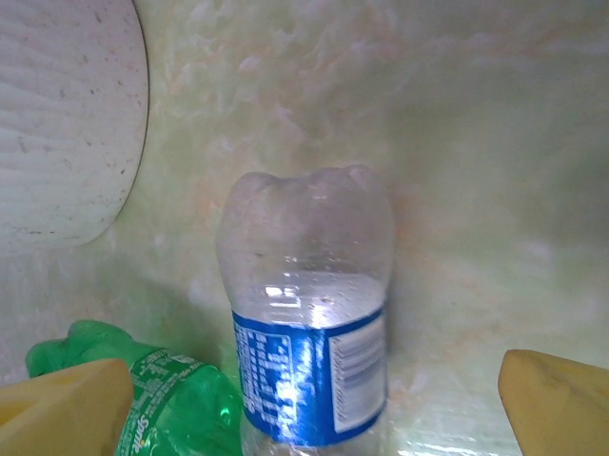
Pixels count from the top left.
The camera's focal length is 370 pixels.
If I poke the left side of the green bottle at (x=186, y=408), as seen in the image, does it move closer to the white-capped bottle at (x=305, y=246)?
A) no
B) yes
B
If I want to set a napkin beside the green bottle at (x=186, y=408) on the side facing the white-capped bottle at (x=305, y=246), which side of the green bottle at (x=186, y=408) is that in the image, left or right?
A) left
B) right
B
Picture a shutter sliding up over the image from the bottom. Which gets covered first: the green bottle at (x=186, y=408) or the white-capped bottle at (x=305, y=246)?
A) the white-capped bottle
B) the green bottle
B
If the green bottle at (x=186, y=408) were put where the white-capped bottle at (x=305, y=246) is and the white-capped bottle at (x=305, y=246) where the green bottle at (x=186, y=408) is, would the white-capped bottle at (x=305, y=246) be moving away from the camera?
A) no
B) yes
B
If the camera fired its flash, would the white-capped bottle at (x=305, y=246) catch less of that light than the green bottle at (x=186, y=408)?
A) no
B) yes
A
